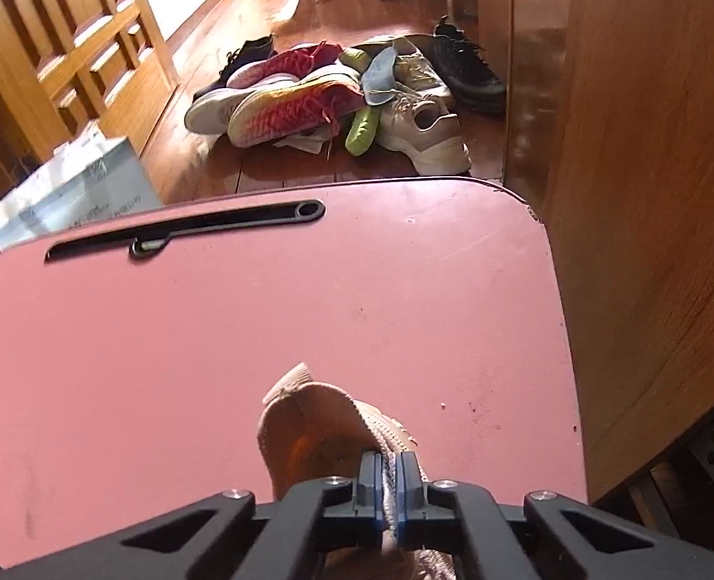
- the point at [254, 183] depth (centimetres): 83
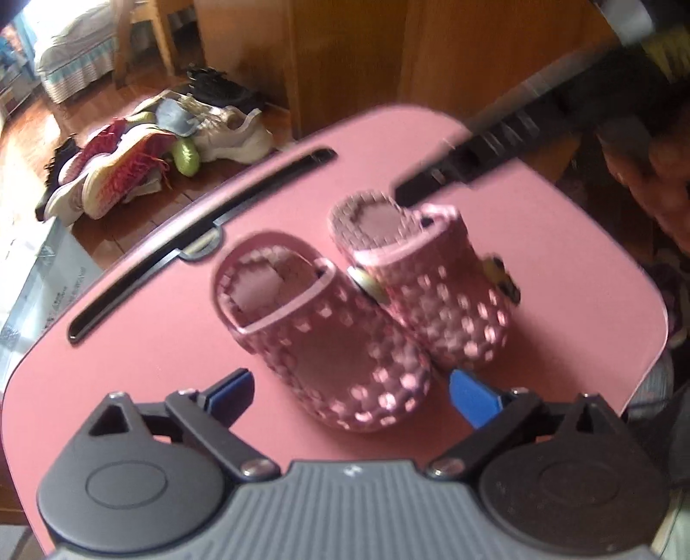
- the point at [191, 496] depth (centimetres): 5
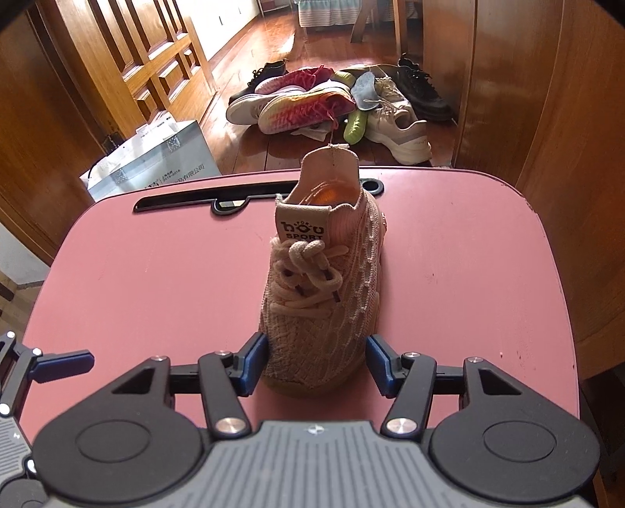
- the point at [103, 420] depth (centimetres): 5
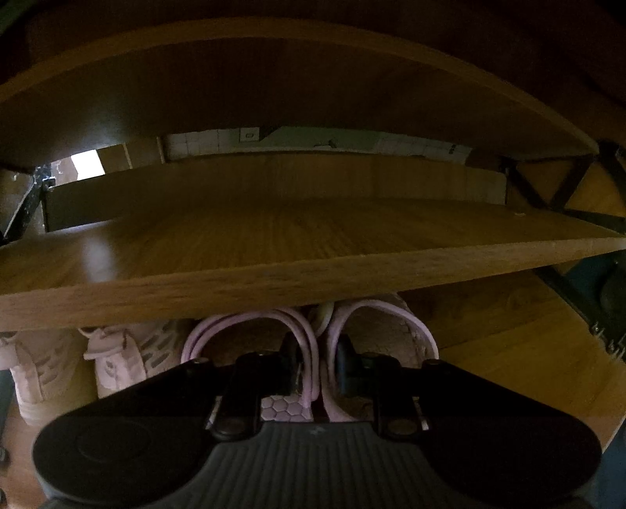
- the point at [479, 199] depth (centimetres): 33
